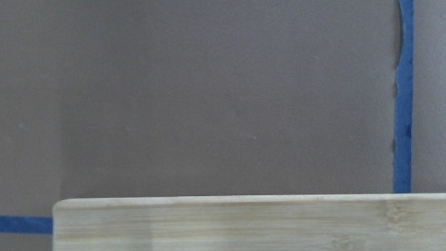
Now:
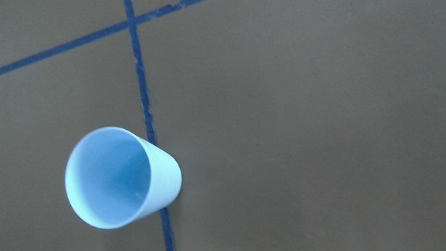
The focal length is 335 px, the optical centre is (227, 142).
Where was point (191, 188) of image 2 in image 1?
out of view
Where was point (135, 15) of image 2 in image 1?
out of view
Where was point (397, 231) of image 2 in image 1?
[87, 9]
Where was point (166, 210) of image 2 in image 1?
out of view
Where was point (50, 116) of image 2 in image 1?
out of view
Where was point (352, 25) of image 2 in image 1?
out of view
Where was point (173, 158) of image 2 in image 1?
out of view
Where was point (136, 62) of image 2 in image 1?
out of view
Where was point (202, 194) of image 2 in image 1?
out of view
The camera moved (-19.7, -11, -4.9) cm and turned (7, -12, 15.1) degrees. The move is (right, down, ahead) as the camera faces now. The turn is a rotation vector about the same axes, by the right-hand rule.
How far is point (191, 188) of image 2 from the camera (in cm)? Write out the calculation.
In image 1: out of view, so can't triangulate
Depth ≈ 32.9 cm
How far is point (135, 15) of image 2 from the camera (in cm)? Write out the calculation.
In image 1: out of view, so can't triangulate
Depth ≈ 37.1 cm
